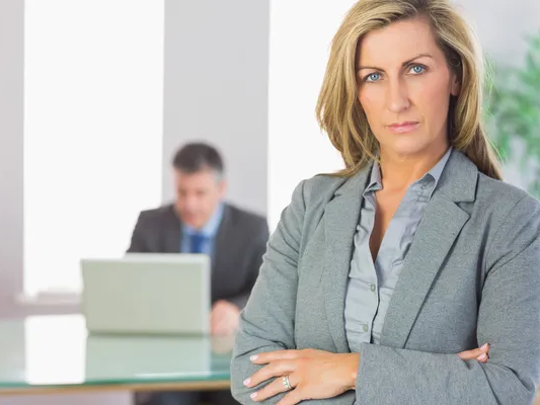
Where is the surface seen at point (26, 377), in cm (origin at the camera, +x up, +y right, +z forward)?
(-60, -84, 301)

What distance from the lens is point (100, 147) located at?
234 inches

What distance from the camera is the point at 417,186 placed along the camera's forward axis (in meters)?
1.68

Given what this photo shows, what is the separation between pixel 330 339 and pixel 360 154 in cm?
40

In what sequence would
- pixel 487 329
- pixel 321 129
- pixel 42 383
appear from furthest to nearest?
pixel 42 383 > pixel 321 129 > pixel 487 329

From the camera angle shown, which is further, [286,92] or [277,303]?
[286,92]

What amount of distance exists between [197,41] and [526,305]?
4697 millimetres

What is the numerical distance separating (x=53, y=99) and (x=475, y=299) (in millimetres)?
4772

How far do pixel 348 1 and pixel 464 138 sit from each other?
4.85 m

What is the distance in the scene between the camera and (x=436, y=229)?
1.59m

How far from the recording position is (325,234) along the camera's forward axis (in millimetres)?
1708

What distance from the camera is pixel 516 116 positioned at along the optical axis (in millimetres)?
5690

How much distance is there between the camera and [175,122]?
19.4 ft

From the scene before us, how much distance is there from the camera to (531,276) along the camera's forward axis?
1.51 meters

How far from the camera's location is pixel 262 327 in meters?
1.73

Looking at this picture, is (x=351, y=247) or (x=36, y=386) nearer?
(x=351, y=247)

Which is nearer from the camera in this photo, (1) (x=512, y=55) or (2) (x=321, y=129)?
(2) (x=321, y=129)

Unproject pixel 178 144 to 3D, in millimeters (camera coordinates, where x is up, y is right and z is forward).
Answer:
(392, -613, 5895)

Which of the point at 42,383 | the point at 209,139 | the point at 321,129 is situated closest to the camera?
the point at 321,129

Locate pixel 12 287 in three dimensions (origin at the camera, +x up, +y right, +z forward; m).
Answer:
(-0.57, -1.72, 5.84)

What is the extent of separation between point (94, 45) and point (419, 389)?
4891 millimetres

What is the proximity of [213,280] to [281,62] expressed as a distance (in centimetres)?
210

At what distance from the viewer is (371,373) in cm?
152
